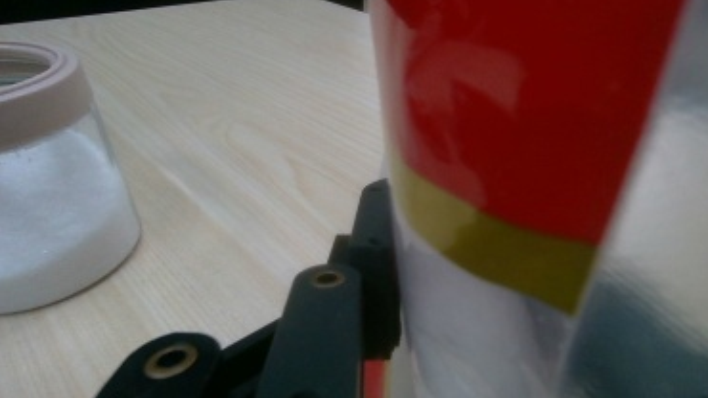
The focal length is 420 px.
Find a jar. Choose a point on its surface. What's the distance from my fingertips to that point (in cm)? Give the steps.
Where the fingertips would meet: pixel (435, 208), depth ≈ 11.2 cm
Jar: pixel (44, 213), depth ≈ 16.2 cm
Forward = object depth - fingertip depth = 16.2 - 11.2 = 5.0 cm
Right of the fingertips ≈ -15.0 cm
Down from the fingertips ≈ 0.5 cm
Straight-line distance = √(forward² + right² + down²) = √(5.0² + (-15.0)² + 0.5²) = 15.8 cm
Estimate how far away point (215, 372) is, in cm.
5.5
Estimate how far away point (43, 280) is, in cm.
17.3
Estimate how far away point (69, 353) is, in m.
0.164
